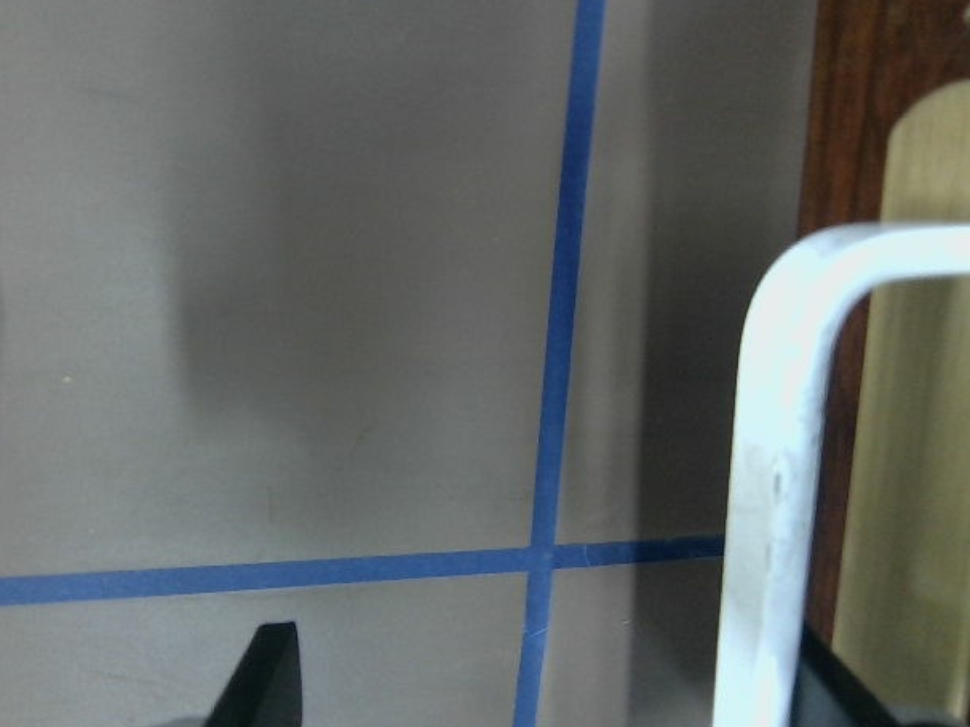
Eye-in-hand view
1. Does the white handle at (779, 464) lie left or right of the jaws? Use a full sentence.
To grasp the white handle at (779, 464), the jaws have to slide right.
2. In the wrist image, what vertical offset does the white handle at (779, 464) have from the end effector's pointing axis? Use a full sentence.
In the tool frame, the up-or-down offset from the tool line to the white handle at (779, 464) is 4.3 centimeters up.
